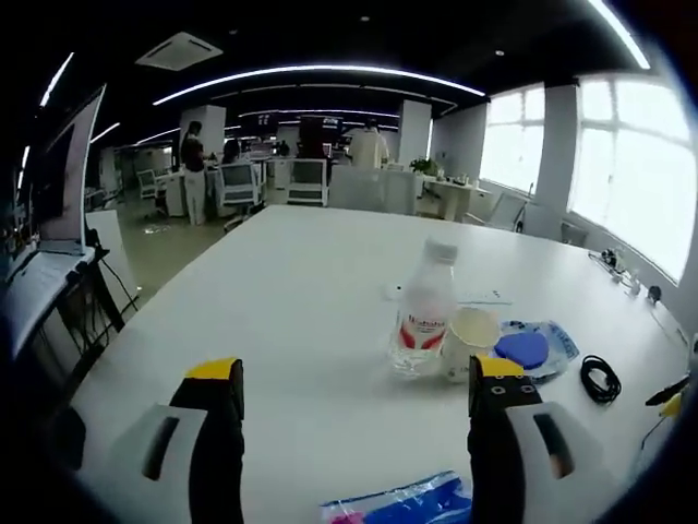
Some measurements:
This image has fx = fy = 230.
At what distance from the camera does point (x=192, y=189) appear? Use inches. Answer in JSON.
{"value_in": 103}

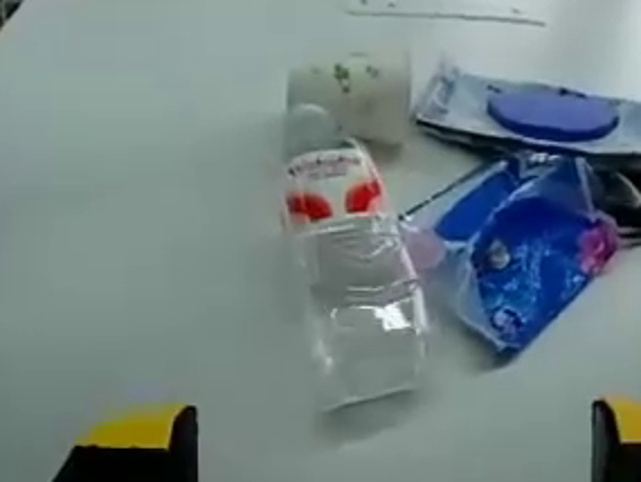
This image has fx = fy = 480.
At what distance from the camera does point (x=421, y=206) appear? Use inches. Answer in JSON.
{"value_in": 12}

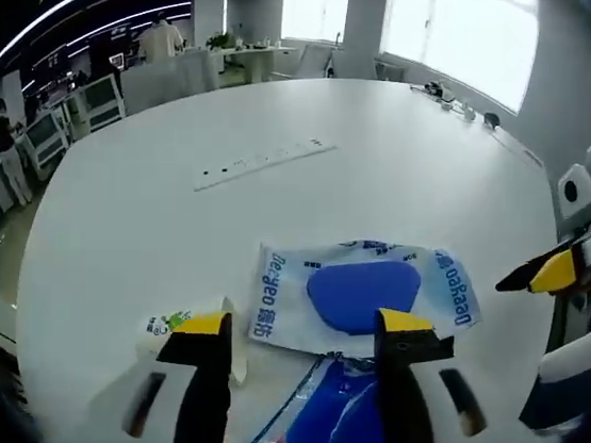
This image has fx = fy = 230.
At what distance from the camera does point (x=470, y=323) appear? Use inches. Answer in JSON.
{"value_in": 5}

